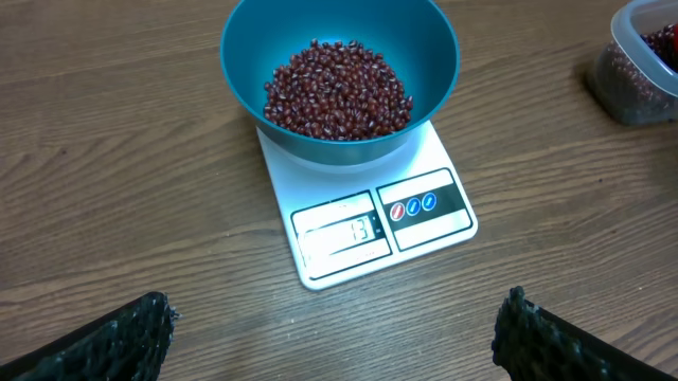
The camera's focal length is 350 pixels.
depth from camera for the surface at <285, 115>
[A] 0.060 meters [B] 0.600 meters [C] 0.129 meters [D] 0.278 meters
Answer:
[D] 0.278 meters
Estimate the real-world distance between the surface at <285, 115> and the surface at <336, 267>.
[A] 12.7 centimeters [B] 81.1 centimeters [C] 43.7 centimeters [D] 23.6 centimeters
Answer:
[A] 12.7 centimeters
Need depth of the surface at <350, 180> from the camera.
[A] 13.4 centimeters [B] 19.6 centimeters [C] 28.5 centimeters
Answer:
[C] 28.5 centimeters
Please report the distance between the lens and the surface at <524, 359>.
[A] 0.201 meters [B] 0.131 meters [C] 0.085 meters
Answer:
[C] 0.085 meters
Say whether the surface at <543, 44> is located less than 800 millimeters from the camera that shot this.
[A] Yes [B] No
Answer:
[A] Yes
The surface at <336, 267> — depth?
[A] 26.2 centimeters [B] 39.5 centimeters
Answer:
[A] 26.2 centimeters
